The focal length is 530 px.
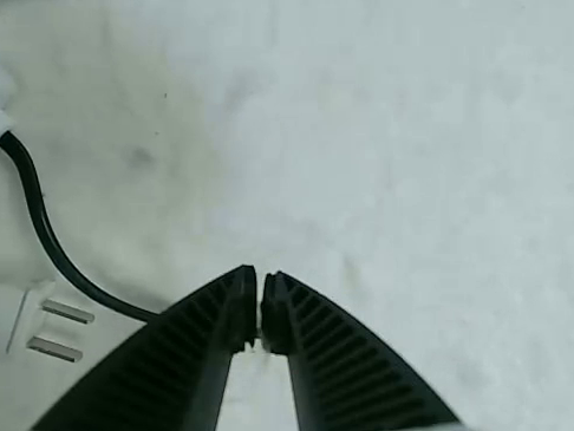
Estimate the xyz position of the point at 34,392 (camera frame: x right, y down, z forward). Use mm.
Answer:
(-79, 55, 168)

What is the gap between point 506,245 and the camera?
16.8 cm

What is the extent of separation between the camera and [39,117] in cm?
15.6

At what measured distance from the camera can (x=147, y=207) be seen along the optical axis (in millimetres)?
161

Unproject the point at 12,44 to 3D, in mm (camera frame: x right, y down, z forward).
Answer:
(-78, -49, 153)

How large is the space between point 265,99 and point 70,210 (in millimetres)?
67

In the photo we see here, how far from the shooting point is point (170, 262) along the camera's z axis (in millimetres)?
164

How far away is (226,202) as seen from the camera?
16.2cm

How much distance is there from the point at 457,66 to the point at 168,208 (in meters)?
0.097

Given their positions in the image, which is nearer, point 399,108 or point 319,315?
point 319,315

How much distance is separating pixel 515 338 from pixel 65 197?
14.7cm

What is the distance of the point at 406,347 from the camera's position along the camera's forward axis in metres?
0.171

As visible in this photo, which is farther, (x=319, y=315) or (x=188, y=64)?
(x=188, y=64)

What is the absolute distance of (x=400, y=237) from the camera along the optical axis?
166mm

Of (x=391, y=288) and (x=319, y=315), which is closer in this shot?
(x=319, y=315)

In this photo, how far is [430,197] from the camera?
6.48 inches

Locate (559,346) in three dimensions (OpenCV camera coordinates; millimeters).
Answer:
(88, 43, 173)

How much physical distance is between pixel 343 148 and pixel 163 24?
0.063 meters

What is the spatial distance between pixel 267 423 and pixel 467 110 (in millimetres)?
117

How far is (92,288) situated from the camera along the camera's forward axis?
15.8 cm

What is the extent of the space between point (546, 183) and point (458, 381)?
69 mm
